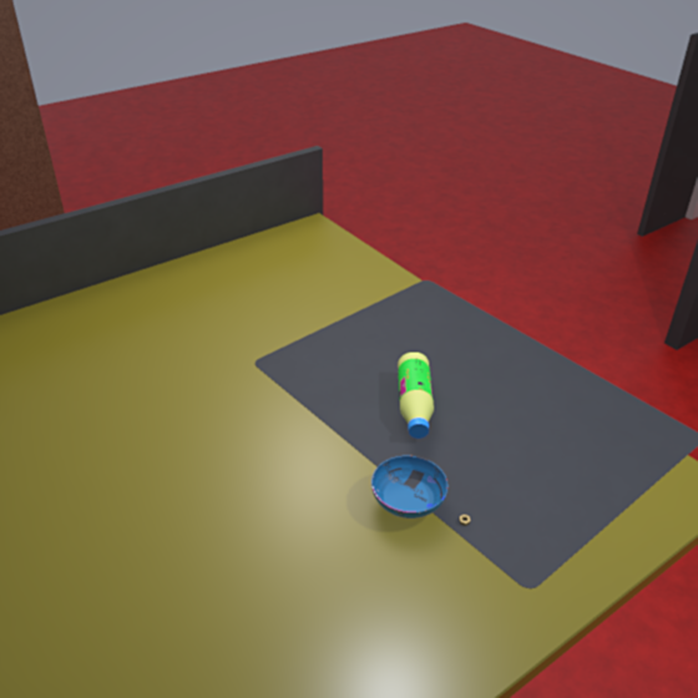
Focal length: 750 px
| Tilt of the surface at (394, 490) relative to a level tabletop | 1° |
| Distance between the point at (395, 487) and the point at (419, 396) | 15.4 centimeters |
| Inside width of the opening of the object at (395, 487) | 10.0 centimeters |
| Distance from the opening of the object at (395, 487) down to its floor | 2.7 centimeters |
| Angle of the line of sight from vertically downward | 53° |
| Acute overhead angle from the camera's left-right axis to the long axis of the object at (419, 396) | 89° |
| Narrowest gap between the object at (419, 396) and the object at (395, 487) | 6.1 centimeters |
